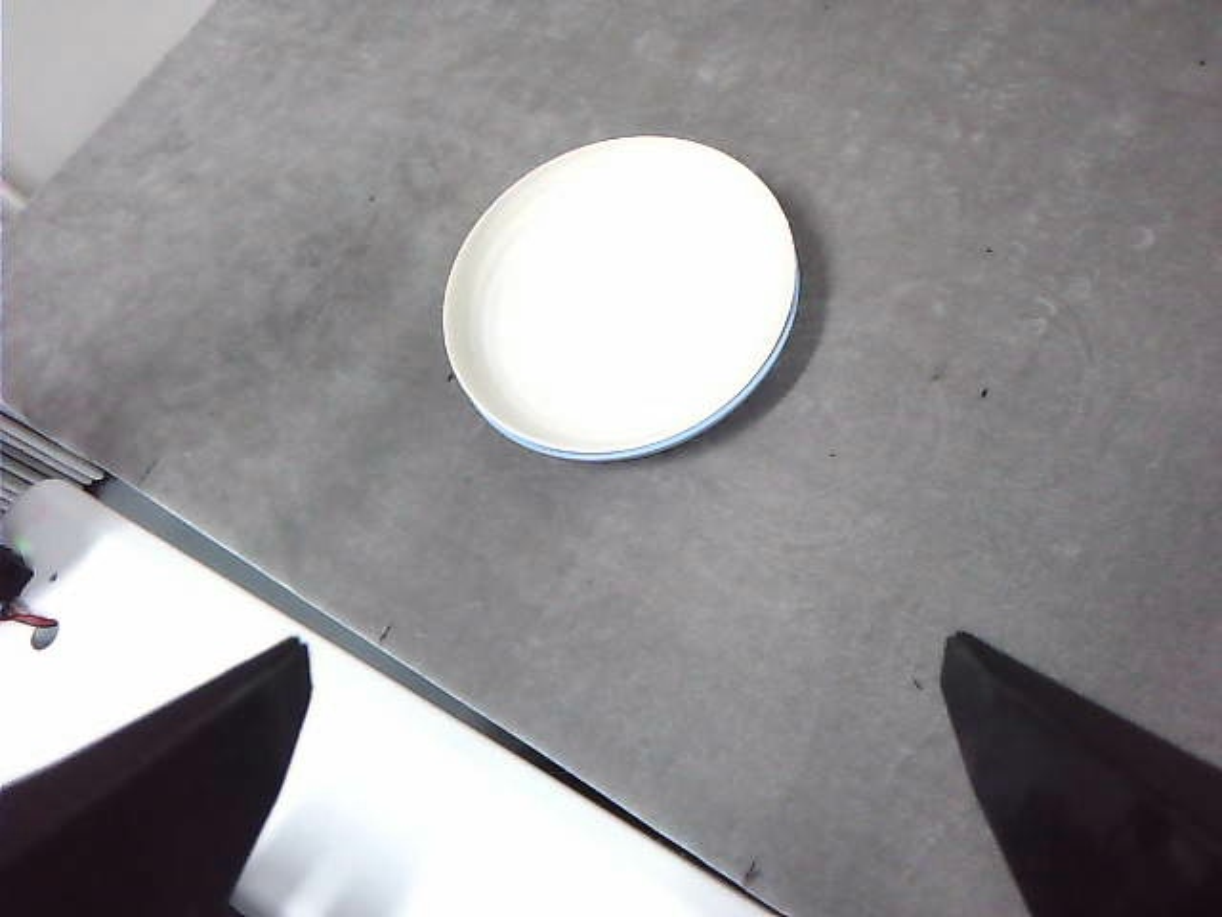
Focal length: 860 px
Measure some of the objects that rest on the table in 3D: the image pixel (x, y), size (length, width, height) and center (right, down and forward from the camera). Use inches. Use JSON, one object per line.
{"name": "white plate", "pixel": [621, 298], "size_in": [8.3, 7.8, 1.2], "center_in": [0.0, -3.7, 19.6]}

